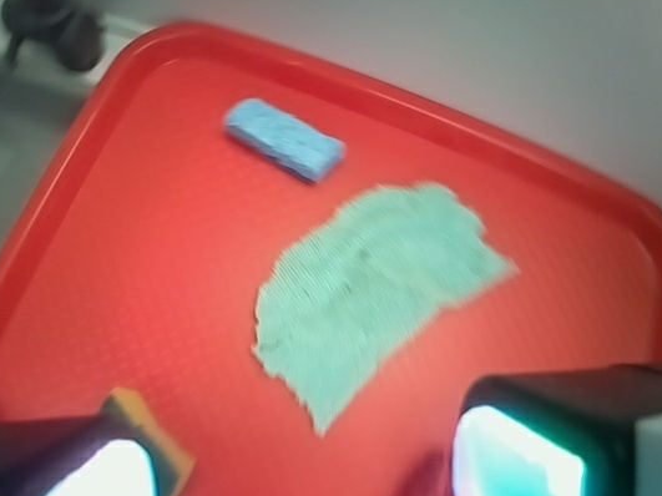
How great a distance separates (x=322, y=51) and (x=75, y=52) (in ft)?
0.53

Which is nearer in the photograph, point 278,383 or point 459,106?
point 278,383

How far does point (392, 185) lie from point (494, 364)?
12.6 cm

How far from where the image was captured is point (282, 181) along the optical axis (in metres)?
0.26

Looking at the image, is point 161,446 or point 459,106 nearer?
point 161,446

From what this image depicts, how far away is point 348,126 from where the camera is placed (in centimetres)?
27.6

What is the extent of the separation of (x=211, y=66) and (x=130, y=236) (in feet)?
0.42

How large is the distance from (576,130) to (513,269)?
0.314ft

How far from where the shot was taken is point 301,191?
25.9 centimetres

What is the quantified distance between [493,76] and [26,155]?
0.30 metres

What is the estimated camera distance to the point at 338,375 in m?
0.23

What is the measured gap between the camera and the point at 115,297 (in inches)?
9.11

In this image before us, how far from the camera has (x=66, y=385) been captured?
0.706 ft

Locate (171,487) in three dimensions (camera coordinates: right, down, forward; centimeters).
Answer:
(-7.9, 11.9, 19.0)

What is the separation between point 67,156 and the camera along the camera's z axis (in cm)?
23.8

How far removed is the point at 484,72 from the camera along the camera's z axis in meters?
0.25

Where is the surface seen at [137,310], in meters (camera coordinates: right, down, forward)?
(-0.112, 0.036, 0.230)

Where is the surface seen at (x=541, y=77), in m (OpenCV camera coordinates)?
(0.122, -0.099, 0.242)

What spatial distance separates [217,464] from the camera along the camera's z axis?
21.2 cm

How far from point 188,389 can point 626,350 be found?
269mm

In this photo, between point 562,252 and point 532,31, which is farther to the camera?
point 562,252
